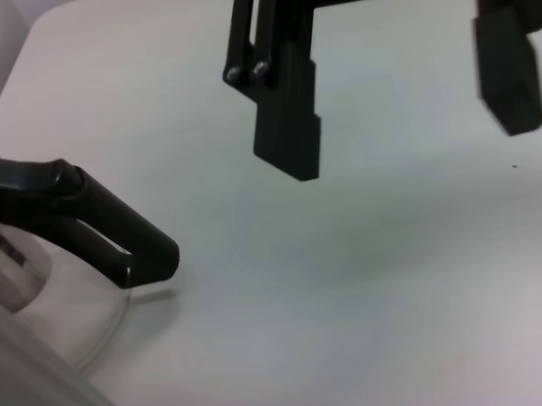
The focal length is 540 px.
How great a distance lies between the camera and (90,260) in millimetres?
293

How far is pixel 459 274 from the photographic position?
10.99 inches

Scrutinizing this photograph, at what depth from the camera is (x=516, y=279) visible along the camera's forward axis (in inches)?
10.57

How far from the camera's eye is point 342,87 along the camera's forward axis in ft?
1.317

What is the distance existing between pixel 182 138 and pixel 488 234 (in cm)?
23.5

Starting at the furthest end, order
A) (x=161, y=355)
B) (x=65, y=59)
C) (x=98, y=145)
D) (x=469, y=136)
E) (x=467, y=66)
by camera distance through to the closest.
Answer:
(x=65, y=59) → (x=98, y=145) → (x=467, y=66) → (x=469, y=136) → (x=161, y=355)

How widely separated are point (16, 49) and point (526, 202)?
0.584 metres

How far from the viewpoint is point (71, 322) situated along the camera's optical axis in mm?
334

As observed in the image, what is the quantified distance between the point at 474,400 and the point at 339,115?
0.211 metres

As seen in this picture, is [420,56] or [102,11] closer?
[420,56]

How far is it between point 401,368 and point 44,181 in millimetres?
187

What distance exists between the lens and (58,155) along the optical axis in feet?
1.503

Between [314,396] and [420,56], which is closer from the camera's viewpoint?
[314,396]

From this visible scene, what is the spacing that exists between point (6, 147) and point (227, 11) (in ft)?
0.787

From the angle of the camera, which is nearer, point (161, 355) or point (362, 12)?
point (161, 355)

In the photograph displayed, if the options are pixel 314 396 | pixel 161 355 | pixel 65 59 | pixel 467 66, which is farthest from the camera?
pixel 65 59

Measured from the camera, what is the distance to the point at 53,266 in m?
0.368

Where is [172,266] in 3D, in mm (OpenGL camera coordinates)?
(-55, -35, -303)

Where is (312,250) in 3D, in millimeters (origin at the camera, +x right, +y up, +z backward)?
(24, -28, -315)

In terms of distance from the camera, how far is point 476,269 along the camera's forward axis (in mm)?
278

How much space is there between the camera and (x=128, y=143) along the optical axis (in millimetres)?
436

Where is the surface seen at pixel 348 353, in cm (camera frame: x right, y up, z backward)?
(3.9, -7.5, -26.9)

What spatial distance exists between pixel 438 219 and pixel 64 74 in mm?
407
